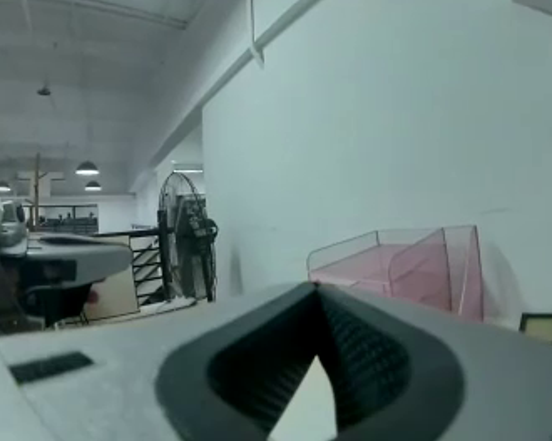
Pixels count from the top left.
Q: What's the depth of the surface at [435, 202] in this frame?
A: Estimated at 64.6 cm.
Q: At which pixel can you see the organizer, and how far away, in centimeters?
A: [408, 263], 46.4 cm
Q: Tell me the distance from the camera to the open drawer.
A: The camera can't see the open drawer from here.
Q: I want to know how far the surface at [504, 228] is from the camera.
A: It's roughly 49.9 cm from the lens.
